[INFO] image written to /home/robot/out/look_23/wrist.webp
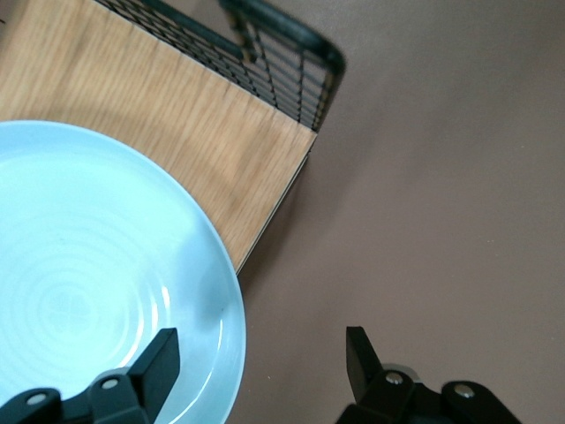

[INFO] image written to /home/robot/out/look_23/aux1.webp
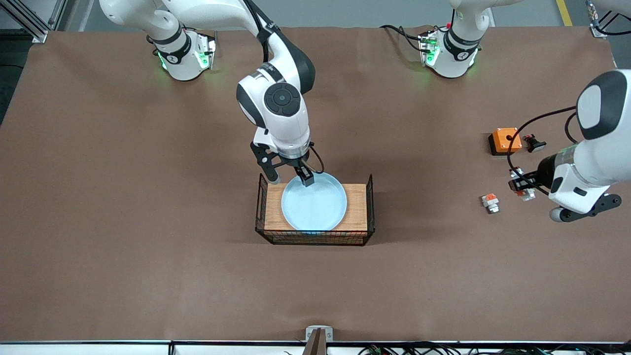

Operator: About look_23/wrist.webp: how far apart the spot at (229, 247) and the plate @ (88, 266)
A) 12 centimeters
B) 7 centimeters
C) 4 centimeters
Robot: B)
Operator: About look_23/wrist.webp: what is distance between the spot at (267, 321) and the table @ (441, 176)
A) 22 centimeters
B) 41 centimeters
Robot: A)
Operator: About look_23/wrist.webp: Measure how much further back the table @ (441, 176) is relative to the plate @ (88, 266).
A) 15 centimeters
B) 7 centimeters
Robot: A)
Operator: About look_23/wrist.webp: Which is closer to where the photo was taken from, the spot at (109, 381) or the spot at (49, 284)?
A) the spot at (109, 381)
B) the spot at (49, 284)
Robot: A)
